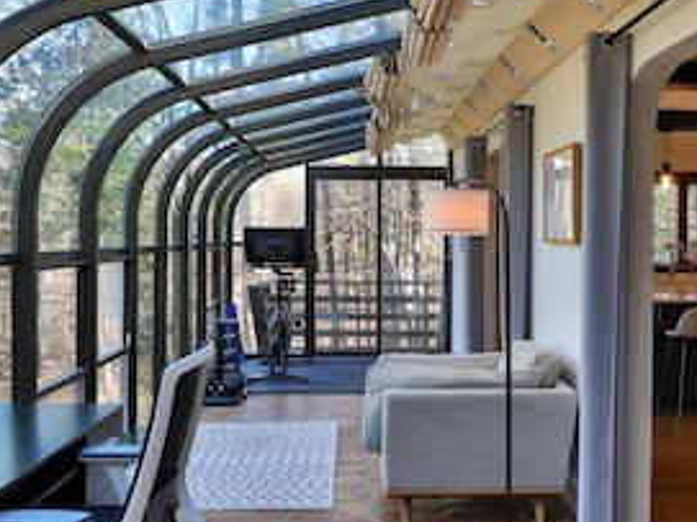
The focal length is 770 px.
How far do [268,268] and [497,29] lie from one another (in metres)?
6.27

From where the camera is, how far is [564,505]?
4.27 meters

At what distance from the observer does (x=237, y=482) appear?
4823 mm

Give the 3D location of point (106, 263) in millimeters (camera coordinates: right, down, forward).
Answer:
(-1630, 15, 5442)

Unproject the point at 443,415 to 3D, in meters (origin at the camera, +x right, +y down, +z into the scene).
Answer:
(0.49, 0.78, 3.89)

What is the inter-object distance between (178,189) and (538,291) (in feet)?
12.8

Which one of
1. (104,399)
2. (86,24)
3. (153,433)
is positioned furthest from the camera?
(104,399)

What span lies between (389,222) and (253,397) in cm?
316

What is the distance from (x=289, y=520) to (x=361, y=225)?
5.87 metres

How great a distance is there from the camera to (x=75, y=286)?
4769 millimetres

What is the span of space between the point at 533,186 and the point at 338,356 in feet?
16.0

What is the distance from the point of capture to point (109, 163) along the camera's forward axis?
479 centimetres

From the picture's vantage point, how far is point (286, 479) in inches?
191

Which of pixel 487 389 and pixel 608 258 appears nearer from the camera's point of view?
pixel 608 258

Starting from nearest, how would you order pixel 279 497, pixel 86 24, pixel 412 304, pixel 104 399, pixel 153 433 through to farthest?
pixel 153 433
pixel 86 24
pixel 279 497
pixel 104 399
pixel 412 304

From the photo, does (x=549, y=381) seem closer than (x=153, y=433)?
No

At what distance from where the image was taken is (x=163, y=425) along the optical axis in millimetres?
2222

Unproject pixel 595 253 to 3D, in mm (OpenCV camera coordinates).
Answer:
(1090, -34, 3321)

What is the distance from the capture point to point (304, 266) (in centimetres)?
919

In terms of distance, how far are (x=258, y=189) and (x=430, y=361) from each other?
5438 mm

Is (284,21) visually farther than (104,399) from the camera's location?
No

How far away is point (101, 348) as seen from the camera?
17.5 feet

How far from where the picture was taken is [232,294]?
10.4 meters
